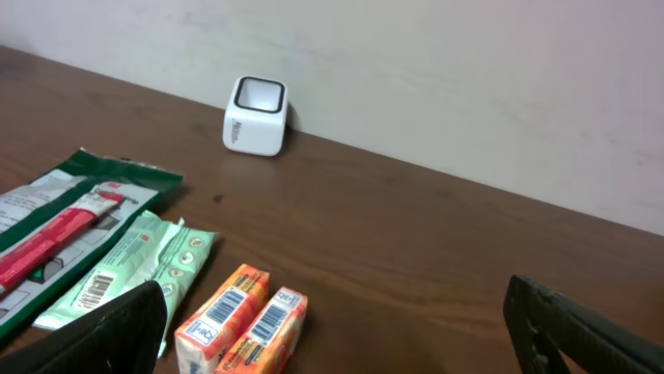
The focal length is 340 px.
> What's the distance between the gripper's fingertips and the red tube at 52,238 in millimeters?
approx. 284 mm
> Tell me the along-axis distance from the gripper's tips to the pale green packet at 131,272. Report lengths in millimeters.
approx. 133 mm
> how much further forward from the fingertips to the white scanner cube at 255,115
Report lengths in millimeters.
approx. 415 mm
